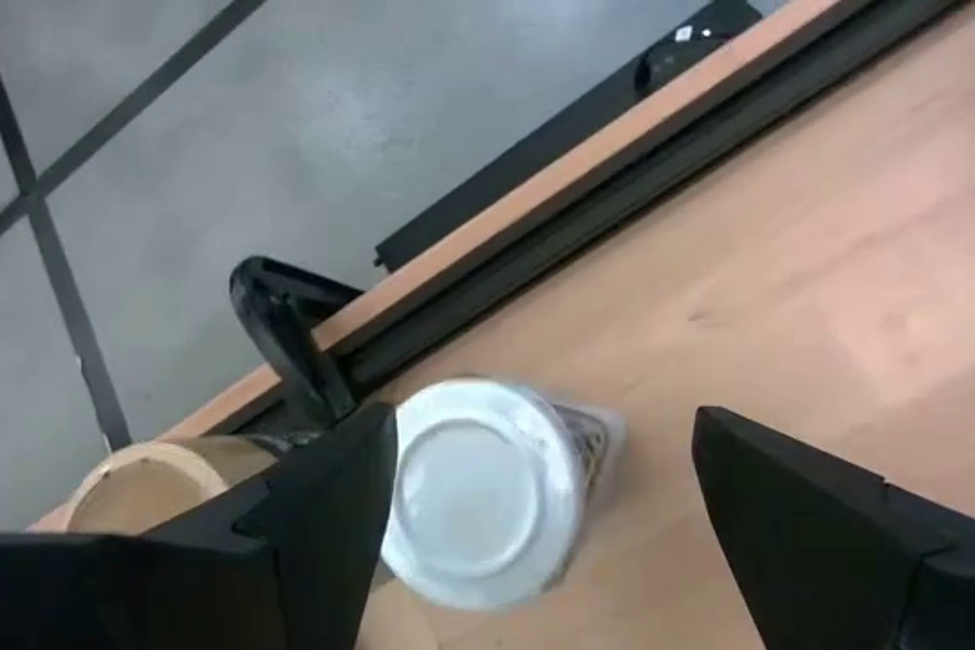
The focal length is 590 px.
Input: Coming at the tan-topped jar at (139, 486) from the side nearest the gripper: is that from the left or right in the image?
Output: right
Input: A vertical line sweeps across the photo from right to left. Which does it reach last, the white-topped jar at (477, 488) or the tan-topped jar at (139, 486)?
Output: the tan-topped jar
